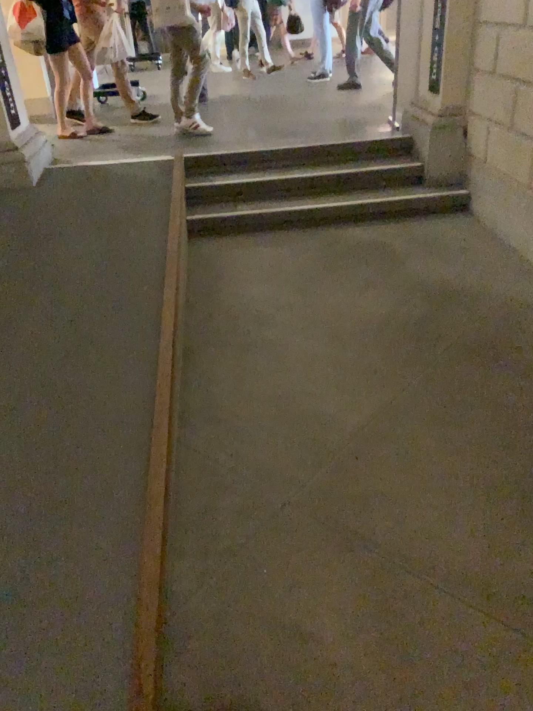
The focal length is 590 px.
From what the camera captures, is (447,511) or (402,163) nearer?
(447,511)

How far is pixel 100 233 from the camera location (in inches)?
140

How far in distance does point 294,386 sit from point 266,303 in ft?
2.77

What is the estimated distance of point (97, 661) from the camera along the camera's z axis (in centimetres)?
148

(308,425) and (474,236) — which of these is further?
(474,236)

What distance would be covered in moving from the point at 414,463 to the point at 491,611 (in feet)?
1.98

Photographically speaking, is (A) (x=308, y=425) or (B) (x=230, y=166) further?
(B) (x=230, y=166)

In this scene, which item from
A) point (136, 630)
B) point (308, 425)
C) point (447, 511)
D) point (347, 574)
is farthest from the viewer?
point (308, 425)

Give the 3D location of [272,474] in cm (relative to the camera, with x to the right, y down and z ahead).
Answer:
(2, 45, 211)

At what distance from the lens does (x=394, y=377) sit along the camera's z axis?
8.53 ft

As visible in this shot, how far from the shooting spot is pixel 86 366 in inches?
97.7

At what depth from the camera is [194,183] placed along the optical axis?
14.9ft

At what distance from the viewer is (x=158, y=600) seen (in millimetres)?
1601

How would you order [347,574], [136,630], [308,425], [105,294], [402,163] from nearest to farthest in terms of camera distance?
[136,630]
[347,574]
[308,425]
[105,294]
[402,163]

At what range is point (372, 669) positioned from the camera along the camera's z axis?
4.86 feet

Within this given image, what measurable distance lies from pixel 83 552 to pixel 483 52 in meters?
3.80

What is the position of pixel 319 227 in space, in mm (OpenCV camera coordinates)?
(393, -874, 4285)

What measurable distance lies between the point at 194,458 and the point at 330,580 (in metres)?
0.73

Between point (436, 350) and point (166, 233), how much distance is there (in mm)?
1729

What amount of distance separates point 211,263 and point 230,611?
255 cm

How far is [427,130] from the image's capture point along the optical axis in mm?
4383

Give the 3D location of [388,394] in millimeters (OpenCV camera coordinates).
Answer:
(523, 198, 2494)

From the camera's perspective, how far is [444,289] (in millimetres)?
3312
